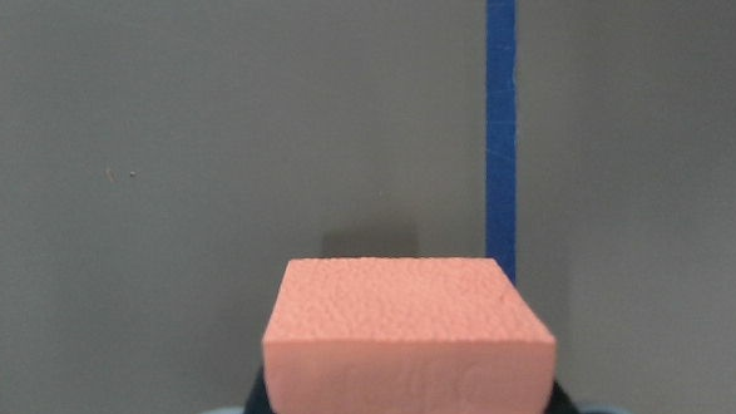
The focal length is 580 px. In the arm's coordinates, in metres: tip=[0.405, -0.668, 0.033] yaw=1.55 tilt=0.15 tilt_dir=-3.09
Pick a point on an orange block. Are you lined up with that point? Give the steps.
Orange block: at (403, 360)
Going straight down, the gripper lands at: (397, 372)
Gap right in the image ≈ 0.001 m
Gap up in the image ≈ 0.012 m
Image right, in the arm's axes = (cos(yaw), sin(yaw)) = (cos(1.55), sin(1.55)) = (0.021, 1.000)
Image up, in the arm's axes = (-sin(yaw), cos(yaw)) = (-1.000, 0.021)
Move = gap right × image right + gap up × image up = 0.001 × (0.021, 1.000) + 0.012 × (-1.000, 0.021) = (-0.012, 0.001) m
Goal = tip + move = (0.405, -0.668) + (-0.012, 0.001) = (0.393, -0.667) m
Length of the move = √((-0.012)² + 0.001²) = 0.012 m
Lined up (within 0.02 m)? 0.012 < 0.02, so yes
